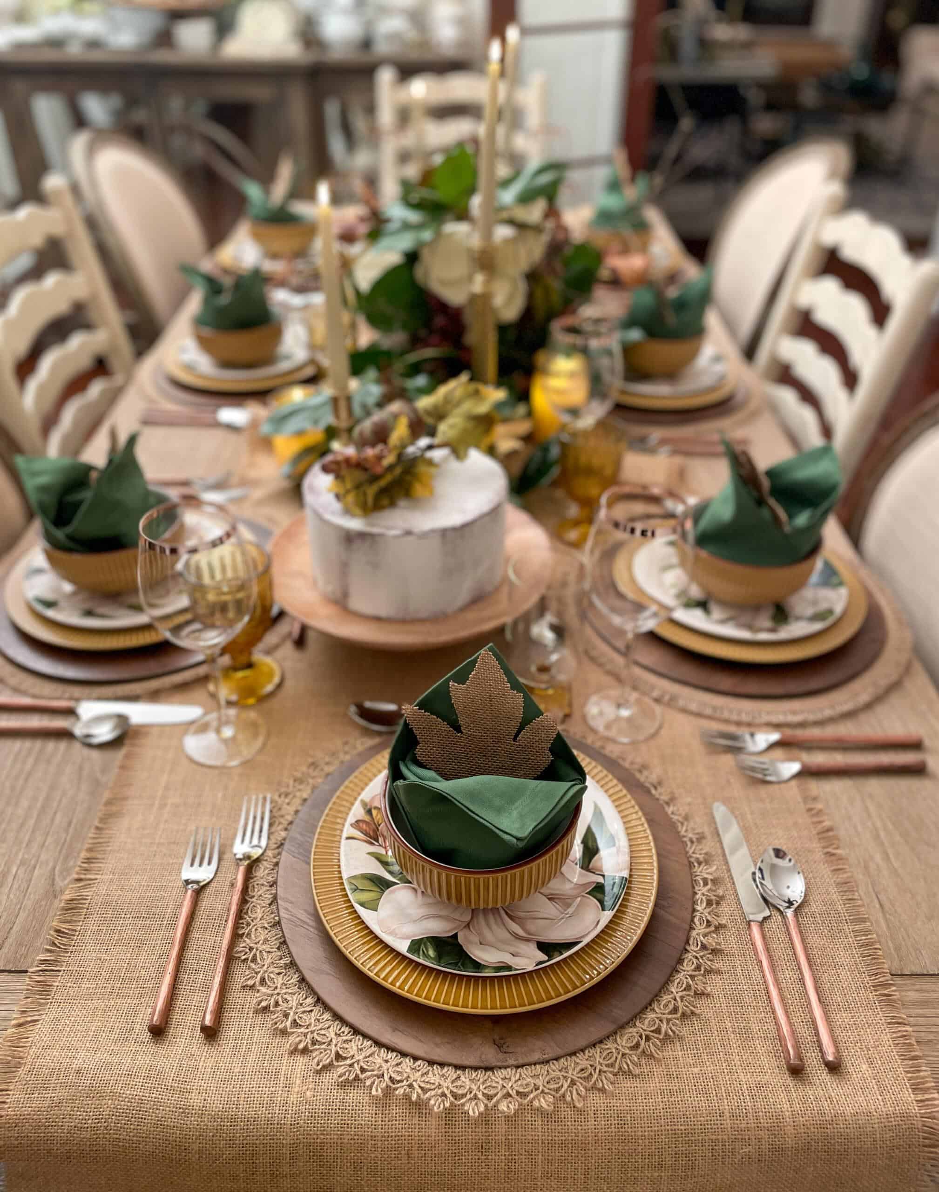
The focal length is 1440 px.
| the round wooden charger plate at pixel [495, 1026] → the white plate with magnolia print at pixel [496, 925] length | 3 inches |
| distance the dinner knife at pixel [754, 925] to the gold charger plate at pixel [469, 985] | 10 inches |
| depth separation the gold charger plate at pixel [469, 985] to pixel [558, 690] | 13 inches |
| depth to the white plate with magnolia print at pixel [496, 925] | 45 inches |
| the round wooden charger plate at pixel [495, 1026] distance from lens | 43 inches |
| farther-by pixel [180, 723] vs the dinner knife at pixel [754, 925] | 8 inches |
